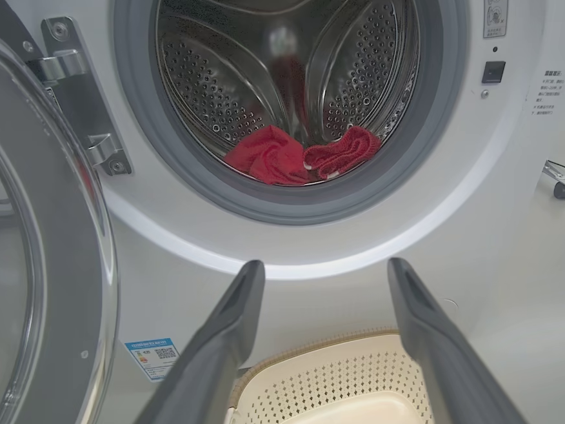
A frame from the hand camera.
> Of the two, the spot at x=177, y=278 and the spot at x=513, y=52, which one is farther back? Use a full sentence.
Measured from the camera, the farther of the spot at x=177, y=278 and the spot at x=513, y=52 is the spot at x=177, y=278.
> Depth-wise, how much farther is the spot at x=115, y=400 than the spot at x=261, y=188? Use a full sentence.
The distance from the camera to the spot at x=115, y=400 minus the distance to the spot at x=261, y=188 comes out to 0.130 metres.
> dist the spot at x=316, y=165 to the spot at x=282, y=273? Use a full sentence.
Between the spot at x=316, y=165 and the spot at x=282, y=273, the distance is 0.143 metres.
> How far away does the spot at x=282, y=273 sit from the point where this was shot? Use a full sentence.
The photo places the spot at x=282, y=273 at a depth of 0.398 metres.
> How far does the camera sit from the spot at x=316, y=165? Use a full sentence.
The distance from the camera to the spot at x=316, y=165 comes out to 0.408 metres.
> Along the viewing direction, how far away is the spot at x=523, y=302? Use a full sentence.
The camera is separated from the spot at x=523, y=302 by 0.565 metres.
